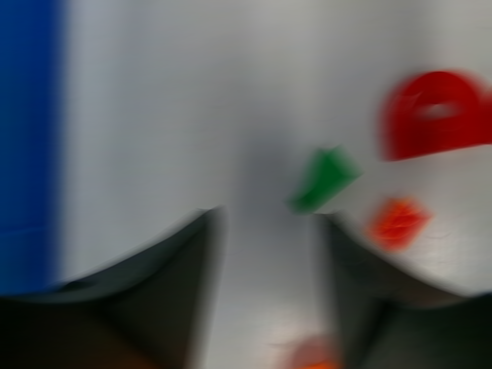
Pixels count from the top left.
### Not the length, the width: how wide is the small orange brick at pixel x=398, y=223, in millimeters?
18 mm

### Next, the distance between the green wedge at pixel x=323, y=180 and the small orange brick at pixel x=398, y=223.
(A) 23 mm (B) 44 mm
(B)

